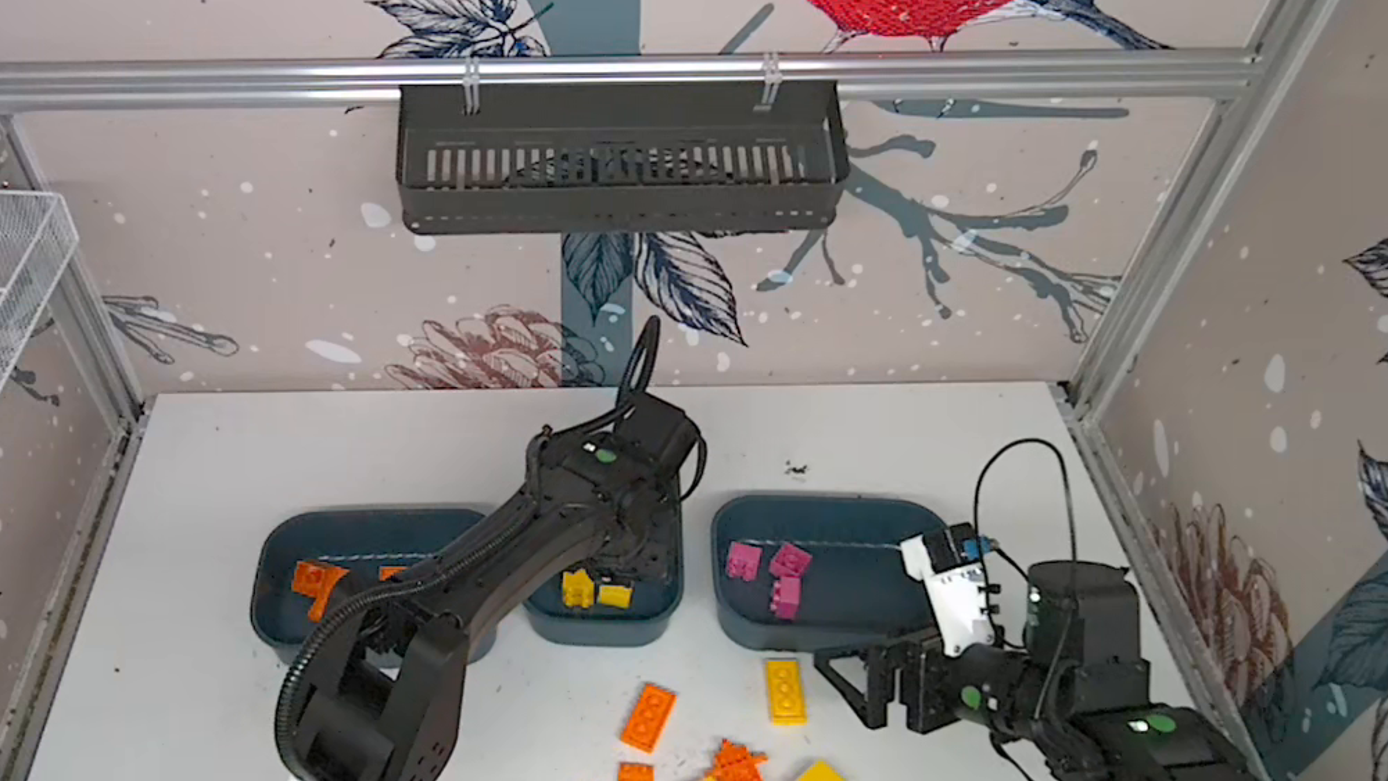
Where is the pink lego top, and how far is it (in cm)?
(791, 563), 106.1 cm
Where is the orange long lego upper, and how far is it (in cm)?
(651, 708), 96.8 cm
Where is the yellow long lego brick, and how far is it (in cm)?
(785, 681), 98.4 cm
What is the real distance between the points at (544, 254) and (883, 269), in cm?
39.4
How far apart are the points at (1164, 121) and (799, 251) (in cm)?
37.6
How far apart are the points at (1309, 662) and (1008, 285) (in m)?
0.50
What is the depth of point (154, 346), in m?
1.23
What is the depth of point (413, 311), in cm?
120.3
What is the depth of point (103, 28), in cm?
94.7
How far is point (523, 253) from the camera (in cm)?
114.9
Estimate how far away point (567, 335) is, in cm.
123.9
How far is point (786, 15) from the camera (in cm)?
95.2
